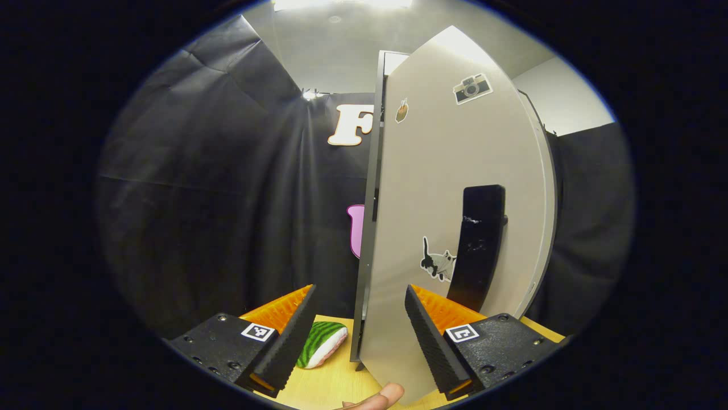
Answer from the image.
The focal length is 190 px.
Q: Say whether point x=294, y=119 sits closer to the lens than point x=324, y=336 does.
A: no
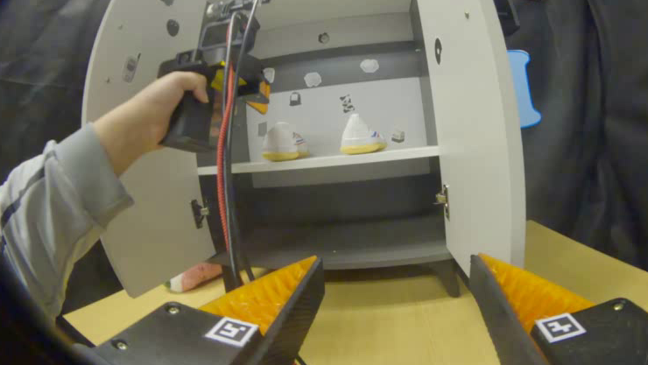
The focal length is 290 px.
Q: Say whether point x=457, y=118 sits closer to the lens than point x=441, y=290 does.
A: yes
